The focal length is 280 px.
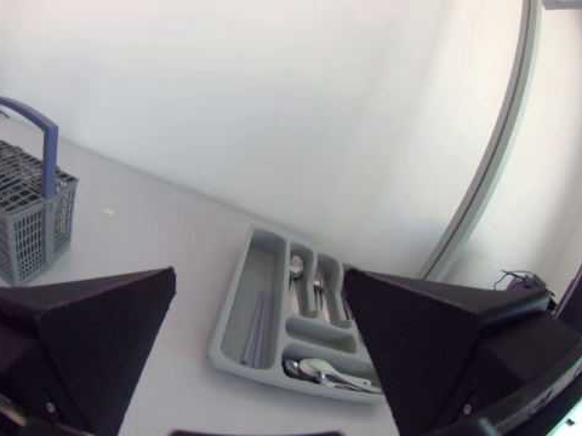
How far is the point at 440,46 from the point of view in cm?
64.8

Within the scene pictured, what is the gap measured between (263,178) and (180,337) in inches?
20.82

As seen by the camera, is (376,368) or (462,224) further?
(462,224)

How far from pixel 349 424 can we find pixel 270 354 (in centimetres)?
15.6

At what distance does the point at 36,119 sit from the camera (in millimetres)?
196

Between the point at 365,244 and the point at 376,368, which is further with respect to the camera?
the point at 365,244

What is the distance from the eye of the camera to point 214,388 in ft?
0.901

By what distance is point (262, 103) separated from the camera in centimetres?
68.6

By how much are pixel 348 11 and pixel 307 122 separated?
35.7 cm

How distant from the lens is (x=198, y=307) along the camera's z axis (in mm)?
385

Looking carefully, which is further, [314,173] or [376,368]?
[314,173]

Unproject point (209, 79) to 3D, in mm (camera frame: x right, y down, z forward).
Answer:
(-211, -369, 643)

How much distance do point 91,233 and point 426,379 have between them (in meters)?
0.511

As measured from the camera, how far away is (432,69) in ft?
2.228

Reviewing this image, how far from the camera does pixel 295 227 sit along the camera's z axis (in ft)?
2.742

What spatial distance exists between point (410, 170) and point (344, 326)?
564 mm

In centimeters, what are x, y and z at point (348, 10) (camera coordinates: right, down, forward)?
(17.7, -57.0, 59.5)

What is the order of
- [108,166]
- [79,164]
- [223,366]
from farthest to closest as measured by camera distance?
[108,166] > [79,164] > [223,366]

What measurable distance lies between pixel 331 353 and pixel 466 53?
94.7cm

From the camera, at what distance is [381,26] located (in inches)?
24.34

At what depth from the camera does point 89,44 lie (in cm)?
53.5

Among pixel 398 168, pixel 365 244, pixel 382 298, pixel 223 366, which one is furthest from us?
pixel 365 244

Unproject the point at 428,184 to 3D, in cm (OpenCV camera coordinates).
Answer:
(45.7, -10.4, 82.7)
